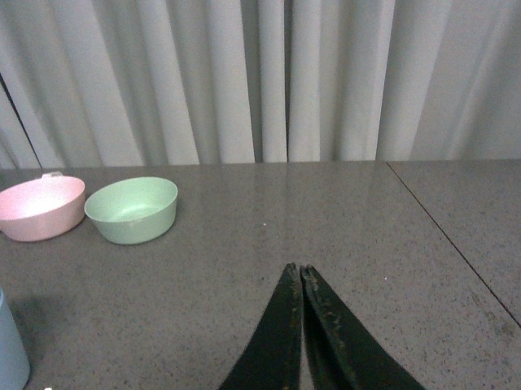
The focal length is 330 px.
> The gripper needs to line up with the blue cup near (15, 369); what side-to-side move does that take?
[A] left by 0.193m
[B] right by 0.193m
[A]
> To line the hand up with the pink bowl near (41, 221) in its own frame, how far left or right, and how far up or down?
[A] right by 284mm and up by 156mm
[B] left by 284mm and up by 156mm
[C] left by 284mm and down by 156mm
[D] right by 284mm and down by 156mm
[C]
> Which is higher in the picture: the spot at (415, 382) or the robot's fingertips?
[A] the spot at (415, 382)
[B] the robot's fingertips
[B]
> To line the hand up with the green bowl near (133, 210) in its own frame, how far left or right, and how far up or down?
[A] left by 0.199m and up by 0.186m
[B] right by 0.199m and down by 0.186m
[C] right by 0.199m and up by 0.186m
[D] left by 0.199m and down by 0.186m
[D]
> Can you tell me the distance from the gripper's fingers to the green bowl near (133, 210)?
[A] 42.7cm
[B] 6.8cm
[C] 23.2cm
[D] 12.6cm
[A]
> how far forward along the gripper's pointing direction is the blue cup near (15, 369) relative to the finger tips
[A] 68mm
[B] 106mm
[A]
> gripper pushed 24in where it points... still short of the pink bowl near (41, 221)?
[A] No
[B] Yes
[A]
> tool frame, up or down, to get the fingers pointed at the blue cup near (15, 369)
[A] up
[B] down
[B]
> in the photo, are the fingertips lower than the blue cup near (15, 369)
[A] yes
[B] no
[B]
